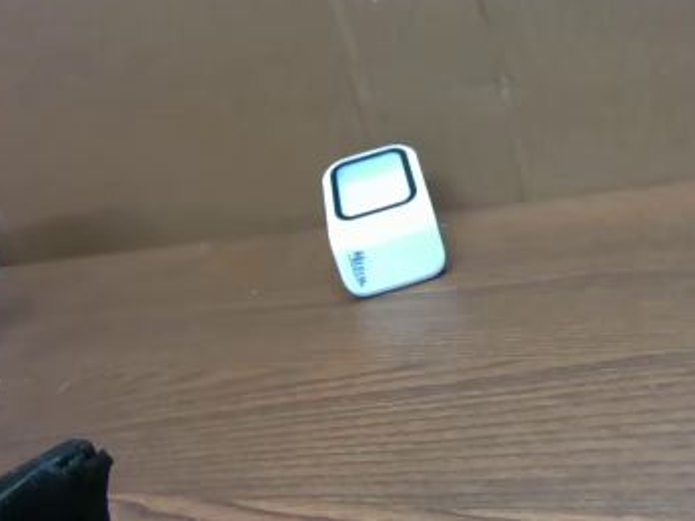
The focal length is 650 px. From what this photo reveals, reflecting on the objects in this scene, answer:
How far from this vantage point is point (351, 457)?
38.9cm

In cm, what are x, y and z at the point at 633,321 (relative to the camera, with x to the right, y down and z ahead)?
(18.8, 4.1, 40.5)

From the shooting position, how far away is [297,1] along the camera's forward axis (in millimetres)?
630

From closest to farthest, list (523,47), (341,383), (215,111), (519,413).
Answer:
(519,413)
(341,383)
(523,47)
(215,111)

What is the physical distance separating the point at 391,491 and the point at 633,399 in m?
0.14

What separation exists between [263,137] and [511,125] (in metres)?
0.28

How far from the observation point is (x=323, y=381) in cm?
46.8

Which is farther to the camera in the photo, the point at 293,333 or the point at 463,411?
the point at 293,333

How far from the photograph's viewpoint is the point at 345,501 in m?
0.36

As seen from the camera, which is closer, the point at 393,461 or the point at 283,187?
the point at 393,461

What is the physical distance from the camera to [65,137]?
0.86 m

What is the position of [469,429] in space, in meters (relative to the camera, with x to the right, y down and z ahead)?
(0.071, 0.098, 0.373)

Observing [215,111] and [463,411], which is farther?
[215,111]

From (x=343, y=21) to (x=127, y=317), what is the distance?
0.36 m

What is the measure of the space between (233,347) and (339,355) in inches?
4.27

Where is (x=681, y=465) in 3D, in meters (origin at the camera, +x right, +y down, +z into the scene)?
(0.162, 0.100, 0.296)

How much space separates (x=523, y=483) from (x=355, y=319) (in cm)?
23.4

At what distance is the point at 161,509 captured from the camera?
1.342 feet

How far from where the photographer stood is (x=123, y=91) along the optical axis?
0.78m

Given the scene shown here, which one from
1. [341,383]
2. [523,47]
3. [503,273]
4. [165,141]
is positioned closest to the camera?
[341,383]

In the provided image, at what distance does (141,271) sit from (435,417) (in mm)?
510

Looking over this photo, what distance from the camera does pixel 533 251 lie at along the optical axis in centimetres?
53.7

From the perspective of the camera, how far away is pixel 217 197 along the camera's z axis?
0.81m
